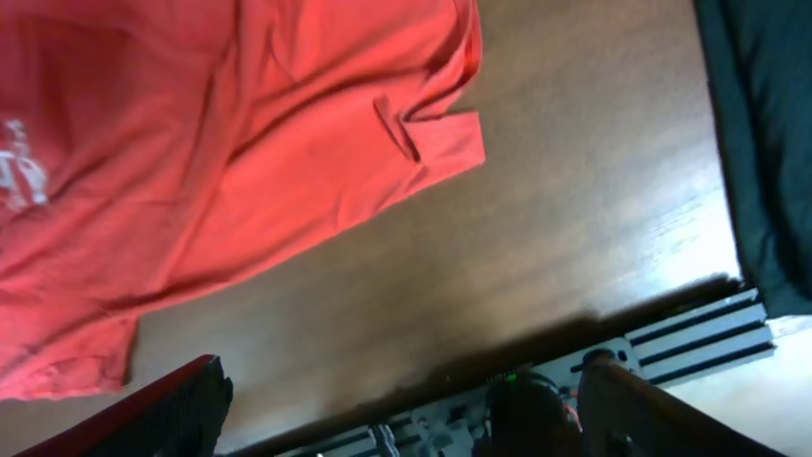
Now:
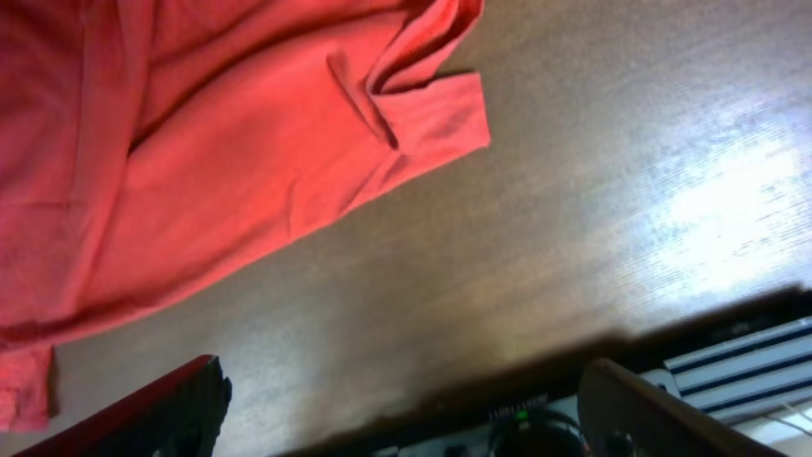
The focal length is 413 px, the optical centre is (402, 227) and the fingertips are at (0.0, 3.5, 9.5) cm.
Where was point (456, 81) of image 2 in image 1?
[461, 117]
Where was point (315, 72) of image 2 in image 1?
[364, 110]
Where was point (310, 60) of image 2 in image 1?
[361, 101]
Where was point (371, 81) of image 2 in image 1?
[403, 114]
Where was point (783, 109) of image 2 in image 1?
[694, 140]
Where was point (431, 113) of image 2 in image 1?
[444, 138]
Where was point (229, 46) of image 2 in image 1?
[306, 91]
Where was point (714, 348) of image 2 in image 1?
[663, 323]
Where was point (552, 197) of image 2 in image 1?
[532, 202]
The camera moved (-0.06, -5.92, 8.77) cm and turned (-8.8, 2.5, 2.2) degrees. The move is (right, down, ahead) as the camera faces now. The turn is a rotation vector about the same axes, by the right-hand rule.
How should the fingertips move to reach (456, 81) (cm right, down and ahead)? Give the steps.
Match in image 1: (461, 117)
Lens distortion: small
Without the rotation = (461, 117) rotated by (8.8, -2.5, -2.2) degrees = (440, 44)
Disparity in y = 44 - 81 = -37 px
Pixels from centre = 44 - 227 = -183 px
Depth = (focal length · move down - pixels from centre · move ahead) / disparity = (413 · (-5.92) - (-183) · 8.77) / (-37) = (-2444.96 - (-1604.91)) / (-37) = -840.05 / (-37) = 22.7 cm
Right of the camera = (x - centre x) · depth / focal length = (456 - 402) · 22.7 / 413 = 3.0 cm
Down from the camera = (y - centre y) · depth / focal length = (81 - 227) · 22.7 / 413 = -8.0 cm
From the fingertips = (right, down, depth) - fingertips = (3.0, -8.0, 22.7) - (0.0, 3.5, 9.5) = (3.0, -11.5, 13.2) cm
If I closed now, would that point be between the fingertips? no
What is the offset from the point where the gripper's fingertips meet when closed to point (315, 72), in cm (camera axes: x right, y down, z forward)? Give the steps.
Match in image 1: (364, 110)
Lens distortion: small
Without the rotation = (364, 110) rotated by (8.8, -2.5, -2.2) degrees = (337, 39)
Disparity in y = 39 - 72 = -33 px
Pixels from centre = 39 - 227 = -188 px
Depth = (focal length · move down - pixels from centre · move ahead) / disparity = (413 · (-5.92) - (-188) · 8.77) / (-33) = (-2444.96 - (-1648.76)) / (-33) = -796.2 / (-33) = 24.1 cm
Right of the camera = (x - centre x) · depth / focal length = (315 - 402) · 24.1 / 413 = -5.1 cm
Down from the camera = (y - centre y) · depth / focal length = (72 - 227) · 24.1 / 413 = -9.0 cm
From the fingertips = (right, down, depth) - fingertips = (-5.1, -9.0, 24.1) - (0.0, 3.5, 9.5) = (-5.1, -12.5, 14.6) cm
If I closed now, would that point be between the fingertips? no
